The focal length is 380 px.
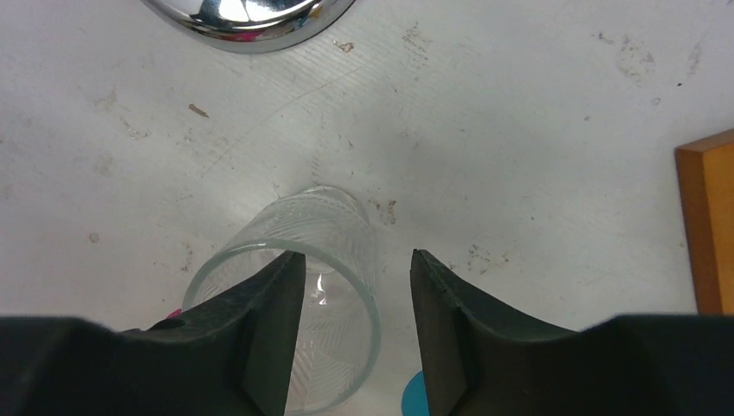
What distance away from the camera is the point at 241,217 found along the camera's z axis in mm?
233

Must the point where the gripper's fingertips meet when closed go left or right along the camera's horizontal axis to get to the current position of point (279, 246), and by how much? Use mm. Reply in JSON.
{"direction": "left", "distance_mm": 24}

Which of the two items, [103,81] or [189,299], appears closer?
[189,299]

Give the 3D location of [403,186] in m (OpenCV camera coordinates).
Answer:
(0.024, -0.012, 0.226)

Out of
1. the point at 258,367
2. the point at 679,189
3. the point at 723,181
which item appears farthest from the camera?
the point at 679,189

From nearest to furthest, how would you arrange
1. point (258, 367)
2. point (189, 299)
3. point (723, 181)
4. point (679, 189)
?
point (258, 367) < point (189, 299) < point (723, 181) < point (679, 189)

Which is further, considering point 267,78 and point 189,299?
point 267,78

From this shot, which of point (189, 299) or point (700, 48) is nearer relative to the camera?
point (189, 299)

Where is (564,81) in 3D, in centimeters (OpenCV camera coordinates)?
(11.2, -7.0, 20.9)

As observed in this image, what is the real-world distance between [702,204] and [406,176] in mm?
167

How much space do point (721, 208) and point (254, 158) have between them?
0.265 metres

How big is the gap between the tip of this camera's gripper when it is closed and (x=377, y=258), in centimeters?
9.1

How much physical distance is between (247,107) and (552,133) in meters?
0.177

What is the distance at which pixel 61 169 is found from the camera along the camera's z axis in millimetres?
227

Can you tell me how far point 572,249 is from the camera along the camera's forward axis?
0.772ft

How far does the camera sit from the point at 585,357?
0.128 ft

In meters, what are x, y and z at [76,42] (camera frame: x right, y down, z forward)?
(-0.161, -0.092, 0.208)

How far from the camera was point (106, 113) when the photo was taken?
8.57 inches

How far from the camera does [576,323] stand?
24.9 centimetres

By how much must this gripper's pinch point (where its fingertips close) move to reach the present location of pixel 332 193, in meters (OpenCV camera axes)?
(-0.016, -0.026, 0.079)

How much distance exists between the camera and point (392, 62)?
20.8 centimetres

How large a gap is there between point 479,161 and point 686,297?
0.552 feet

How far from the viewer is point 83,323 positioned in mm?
36

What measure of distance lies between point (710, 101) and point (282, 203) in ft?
0.808

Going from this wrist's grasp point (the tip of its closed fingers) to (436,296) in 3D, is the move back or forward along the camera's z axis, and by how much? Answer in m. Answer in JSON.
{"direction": "back", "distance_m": 0.054}

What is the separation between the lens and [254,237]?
123mm

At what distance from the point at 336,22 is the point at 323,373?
174mm
